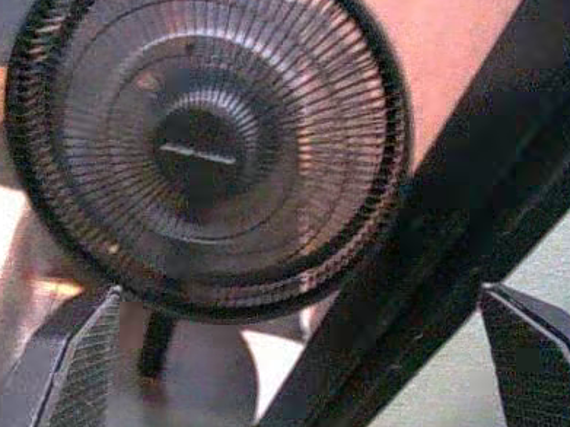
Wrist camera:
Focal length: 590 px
**Question:** how much farther is the surface at (255, 29) compared to the surface at (550, 209)
(A) 8cm (B) 5cm
**Answer:** A

**Question:** In this image, which is closer: the surface at (216, 66) or the surface at (548, 260)?
(A) the surface at (216, 66) (B) the surface at (548, 260)
**Answer:** B

**Question:** Determine the distance from the surface at (550, 209) to the surface at (548, 260).
(A) 2cm (B) 4cm (C) 8cm
**Answer:** B

**Question:** By what amount is the surface at (197, 287) deeper than the surface at (91, 47)?
(A) 8cm (B) 17cm
**Answer:** A

**Question:** What's the distance from my viewpoint to the surface at (438, 225)?
(A) 46cm (B) 25cm
**Answer:** A

**Question:** how far apart the surface at (255, 29) and the surface at (438, 225)
(A) 33cm (B) 20cm (C) 53cm
**Answer:** B

**Question:** Measure the surface at (91, 47) to the surface at (216, 66), straight line.
(A) 3cm (B) 5cm (C) 10cm (D) 1cm
**Answer:** C

